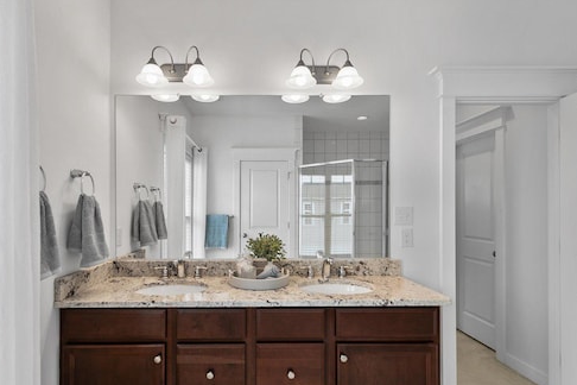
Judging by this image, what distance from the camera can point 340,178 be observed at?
2.45 metres

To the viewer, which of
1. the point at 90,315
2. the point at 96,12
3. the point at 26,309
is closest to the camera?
the point at 26,309

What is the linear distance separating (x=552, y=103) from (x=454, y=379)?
1.79 m

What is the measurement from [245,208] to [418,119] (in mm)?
1201

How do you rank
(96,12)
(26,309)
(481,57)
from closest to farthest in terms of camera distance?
(26,309) → (96,12) → (481,57)

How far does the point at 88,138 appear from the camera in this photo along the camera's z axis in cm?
204

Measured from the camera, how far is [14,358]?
40.8 inches

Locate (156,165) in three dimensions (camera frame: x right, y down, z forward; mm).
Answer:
(-823, -164, 2380)

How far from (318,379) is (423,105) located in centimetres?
173

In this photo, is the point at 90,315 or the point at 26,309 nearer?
the point at 26,309

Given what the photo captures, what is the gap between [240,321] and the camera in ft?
5.72

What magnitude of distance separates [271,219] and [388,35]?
134cm

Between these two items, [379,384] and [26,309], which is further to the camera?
[379,384]

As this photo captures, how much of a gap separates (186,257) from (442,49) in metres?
2.03

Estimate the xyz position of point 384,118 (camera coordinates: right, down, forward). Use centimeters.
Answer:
(58, -45, 252)

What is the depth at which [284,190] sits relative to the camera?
7.92ft

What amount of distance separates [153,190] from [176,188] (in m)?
0.14

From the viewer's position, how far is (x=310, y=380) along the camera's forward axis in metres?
1.75

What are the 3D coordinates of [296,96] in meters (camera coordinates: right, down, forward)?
(0.04, -0.58, 2.46)

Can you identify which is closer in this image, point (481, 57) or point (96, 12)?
point (96, 12)

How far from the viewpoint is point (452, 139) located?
98.3 inches

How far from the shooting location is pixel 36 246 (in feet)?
3.94

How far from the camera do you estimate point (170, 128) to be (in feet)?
7.87
